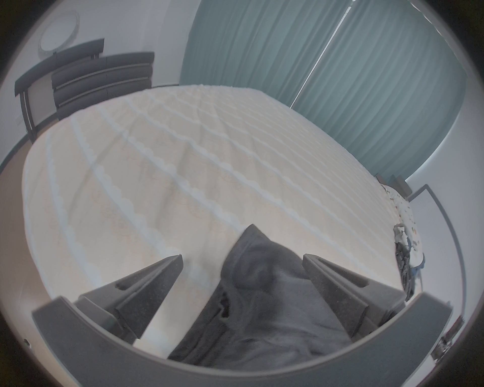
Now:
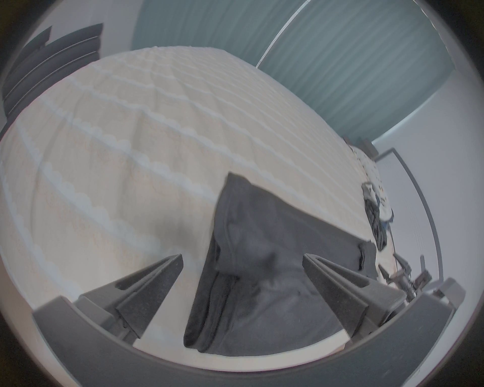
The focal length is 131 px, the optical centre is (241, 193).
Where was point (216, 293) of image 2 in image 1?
[222, 313]
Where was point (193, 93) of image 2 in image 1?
[232, 132]
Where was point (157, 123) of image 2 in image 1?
[199, 155]
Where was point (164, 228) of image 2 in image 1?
[191, 244]
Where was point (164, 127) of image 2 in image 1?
[205, 160]
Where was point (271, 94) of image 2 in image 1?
[303, 134]
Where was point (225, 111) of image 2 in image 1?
[259, 150]
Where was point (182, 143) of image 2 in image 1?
[218, 176]
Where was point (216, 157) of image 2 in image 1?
[247, 191]
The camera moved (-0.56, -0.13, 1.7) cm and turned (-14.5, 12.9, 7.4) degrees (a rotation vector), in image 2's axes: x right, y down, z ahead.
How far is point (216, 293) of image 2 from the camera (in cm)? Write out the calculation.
Same point in image 1: (222, 313)
Lens distortion: too large to triangulate
Depth ≈ 9.7 cm
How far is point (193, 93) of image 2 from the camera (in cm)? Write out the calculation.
Same point in image 1: (232, 132)
Lens distortion: too large to triangulate
Depth ≈ 22.8 cm
